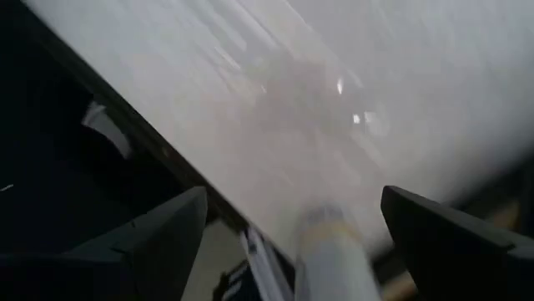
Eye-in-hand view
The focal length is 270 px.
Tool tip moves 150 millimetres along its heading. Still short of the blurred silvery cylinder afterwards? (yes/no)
No.

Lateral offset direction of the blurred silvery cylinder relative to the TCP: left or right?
Right.

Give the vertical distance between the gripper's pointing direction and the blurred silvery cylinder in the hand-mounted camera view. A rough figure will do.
Down 88 millimetres.

